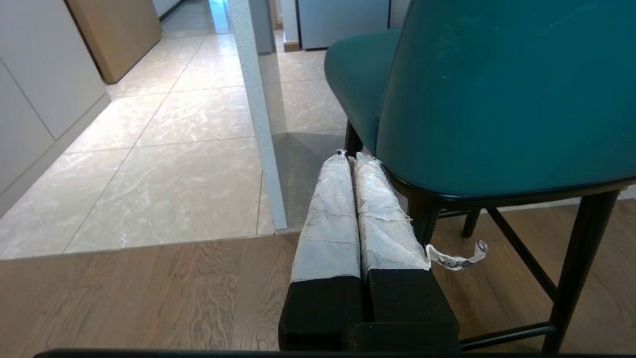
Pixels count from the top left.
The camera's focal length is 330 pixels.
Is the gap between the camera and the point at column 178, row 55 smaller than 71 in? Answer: No.
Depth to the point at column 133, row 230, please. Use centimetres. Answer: 109.9 cm.
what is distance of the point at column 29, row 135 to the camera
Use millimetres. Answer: 1354 mm.
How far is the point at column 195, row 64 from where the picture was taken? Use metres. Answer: 2.333 m.
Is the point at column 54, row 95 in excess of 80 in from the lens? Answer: No.
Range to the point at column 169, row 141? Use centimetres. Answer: 153.2 cm.
